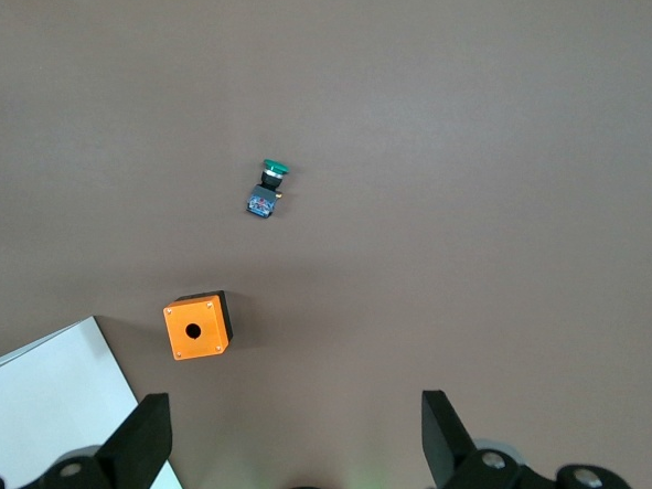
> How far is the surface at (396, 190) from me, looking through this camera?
approximately 626 millimetres
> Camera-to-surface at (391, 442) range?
approximately 684 millimetres
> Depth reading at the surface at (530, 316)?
approximately 649 millimetres
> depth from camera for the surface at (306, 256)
approximately 643 millimetres
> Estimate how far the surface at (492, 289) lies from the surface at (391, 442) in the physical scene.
approximately 292 millimetres
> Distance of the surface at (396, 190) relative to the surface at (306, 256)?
approximately 166 millimetres
